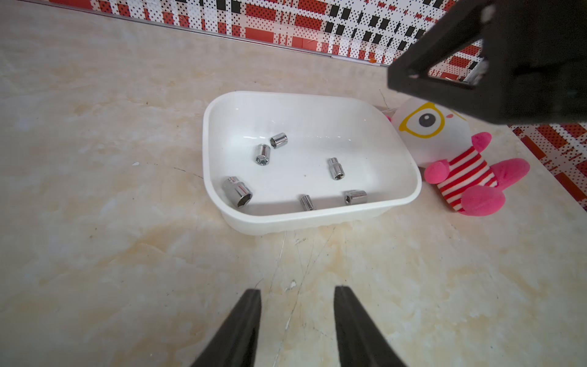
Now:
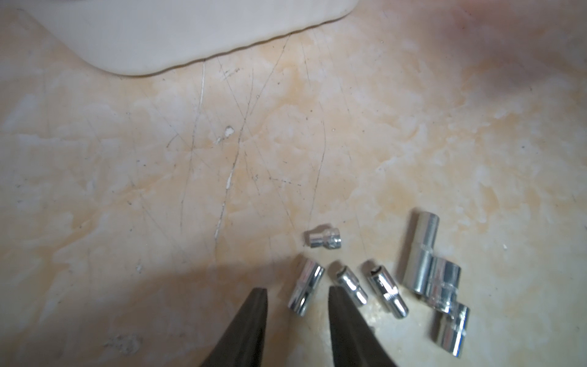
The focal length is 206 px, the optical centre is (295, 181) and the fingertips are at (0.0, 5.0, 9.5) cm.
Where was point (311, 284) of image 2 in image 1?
out of view
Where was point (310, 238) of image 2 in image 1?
out of view
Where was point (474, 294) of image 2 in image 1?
out of view
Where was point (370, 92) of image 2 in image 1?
[384, 274]
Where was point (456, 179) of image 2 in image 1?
[440, 363]
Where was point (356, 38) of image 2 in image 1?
[379, 231]
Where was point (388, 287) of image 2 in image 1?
out of view
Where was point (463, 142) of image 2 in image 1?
[447, 332]
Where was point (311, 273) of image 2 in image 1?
out of view
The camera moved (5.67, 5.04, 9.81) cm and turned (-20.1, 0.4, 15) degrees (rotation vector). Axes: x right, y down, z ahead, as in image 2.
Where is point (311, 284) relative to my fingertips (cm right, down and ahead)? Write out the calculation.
In image 1: out of view, so can't triangulate
Depth by eye: about 11.2 cm
Right of the camera: about 0.8 cm
Down from the camera: about 5.3 cm
Offset = (right, down, depth) - fingertips = (0.8, 5.3, 11.2) - (0.0, 5.0, 9.5) = (0.8, 0.3, 1.7) cm
Between the fingers? maybe
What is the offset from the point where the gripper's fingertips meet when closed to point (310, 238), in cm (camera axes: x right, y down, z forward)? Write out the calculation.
In image 1: out of view, so can't triangulate
Depth by eye: about 12.2 cm
Right of the camera: about 0.9 cm
Down from the camera: about 3.2 cm
Offset = (right, down, depth) - fingertips = (0.9, 3.2, 12.2) - (0.0, 5.0, 9.5) = (0.9, -1.8, 2.7) cm
Between the fingers? no
